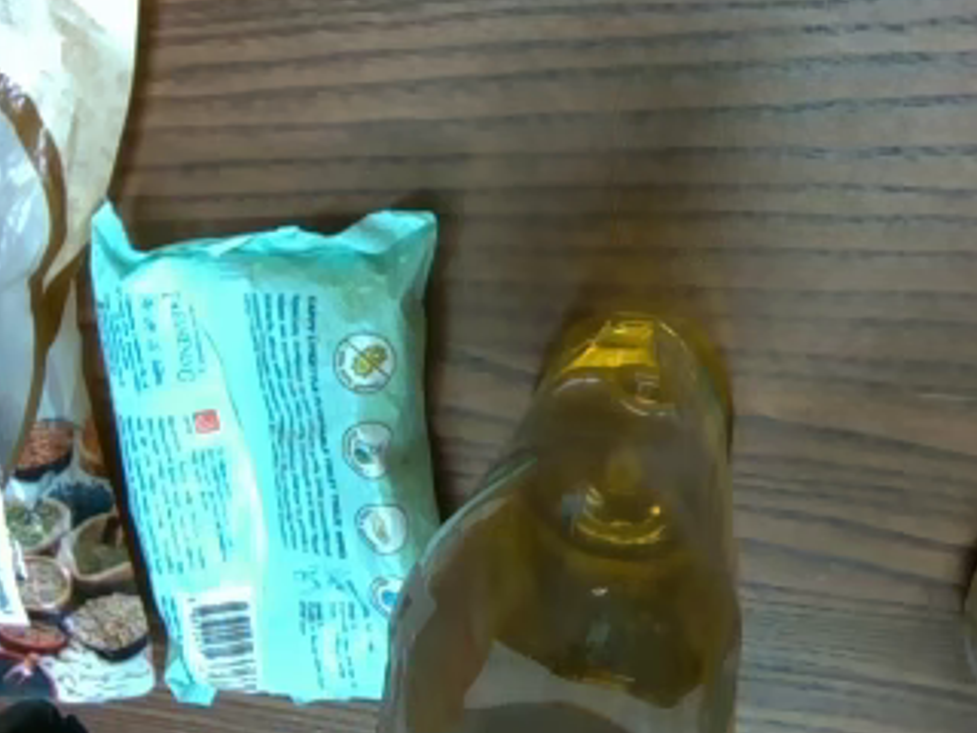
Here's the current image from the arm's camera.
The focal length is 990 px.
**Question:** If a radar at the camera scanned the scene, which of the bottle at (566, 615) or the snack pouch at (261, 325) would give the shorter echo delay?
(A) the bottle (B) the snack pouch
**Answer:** (A) the bottle

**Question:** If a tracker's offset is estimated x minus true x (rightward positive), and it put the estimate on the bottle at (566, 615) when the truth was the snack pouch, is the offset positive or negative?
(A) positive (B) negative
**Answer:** (A) positive

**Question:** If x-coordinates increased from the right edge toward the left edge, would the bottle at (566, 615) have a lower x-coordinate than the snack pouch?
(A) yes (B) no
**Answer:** (A) yes

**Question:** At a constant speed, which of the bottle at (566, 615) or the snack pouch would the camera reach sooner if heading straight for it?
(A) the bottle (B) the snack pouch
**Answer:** (A) the bottle

